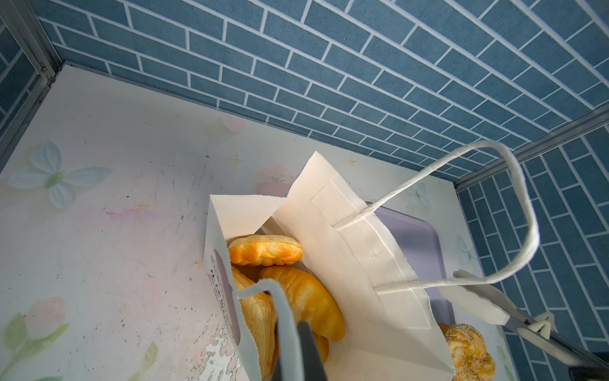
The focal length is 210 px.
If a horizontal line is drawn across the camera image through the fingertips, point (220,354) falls below it.
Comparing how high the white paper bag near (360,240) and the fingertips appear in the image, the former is higher.
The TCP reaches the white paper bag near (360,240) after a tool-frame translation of 59 mm to the right, 25 mm down and 98 mm forward.
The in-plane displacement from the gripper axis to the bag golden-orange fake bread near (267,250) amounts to 30 mm to the left and 58 mm down.
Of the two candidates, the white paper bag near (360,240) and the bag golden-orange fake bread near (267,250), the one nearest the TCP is the white paper bag.
